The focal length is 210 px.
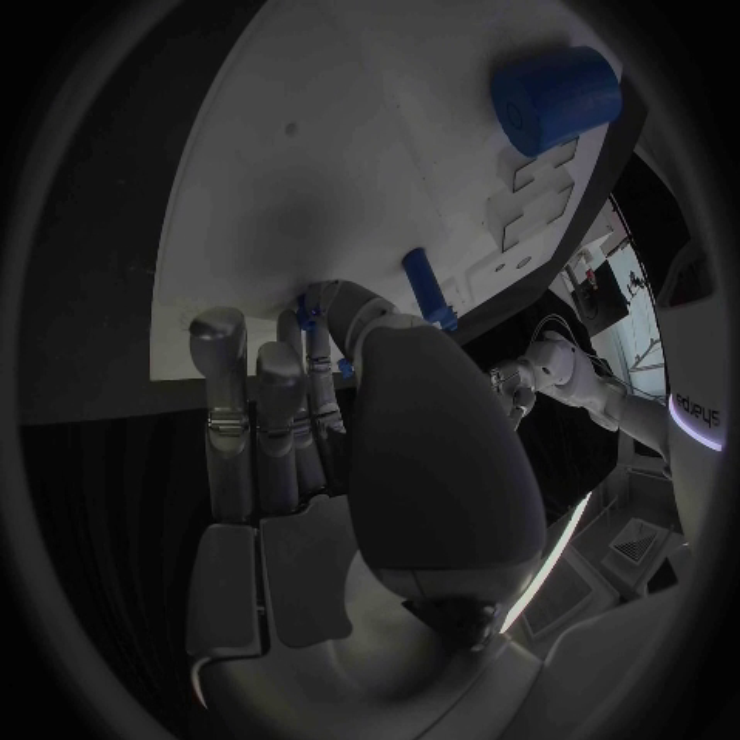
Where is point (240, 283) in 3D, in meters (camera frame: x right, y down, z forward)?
(-0.060, -0.032, 0.082)

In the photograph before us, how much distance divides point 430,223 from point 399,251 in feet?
0.073

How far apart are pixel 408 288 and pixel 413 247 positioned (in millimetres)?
42

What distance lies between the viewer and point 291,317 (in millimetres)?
114

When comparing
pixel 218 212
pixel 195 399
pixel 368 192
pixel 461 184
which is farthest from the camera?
pixel 195 399

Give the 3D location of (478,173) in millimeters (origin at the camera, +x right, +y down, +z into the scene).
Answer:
(62, -89, 89)

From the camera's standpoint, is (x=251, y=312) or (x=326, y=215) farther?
(x=251, y=312)

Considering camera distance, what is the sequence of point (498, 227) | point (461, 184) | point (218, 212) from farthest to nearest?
point (498, 227) → point (461, 184) → point (218, 212)

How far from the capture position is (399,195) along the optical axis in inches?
3.17

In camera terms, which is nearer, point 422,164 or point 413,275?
point 422,164

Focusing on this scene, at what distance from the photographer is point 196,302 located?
2.91 inches

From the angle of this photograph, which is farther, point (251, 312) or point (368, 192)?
point (251, 312)

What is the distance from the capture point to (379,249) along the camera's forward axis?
107mm

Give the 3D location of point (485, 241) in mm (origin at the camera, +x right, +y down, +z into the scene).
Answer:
(105, -92, 158)

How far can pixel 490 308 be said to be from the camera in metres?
0.386

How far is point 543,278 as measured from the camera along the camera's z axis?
1.178 feet

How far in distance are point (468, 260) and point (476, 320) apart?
0.296 meters

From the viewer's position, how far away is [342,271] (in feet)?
0.361

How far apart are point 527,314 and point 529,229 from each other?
1445 millimetres

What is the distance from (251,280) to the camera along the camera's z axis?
0.276 ft

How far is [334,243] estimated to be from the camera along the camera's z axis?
0.091 metres

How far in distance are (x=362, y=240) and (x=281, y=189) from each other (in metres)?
0.047
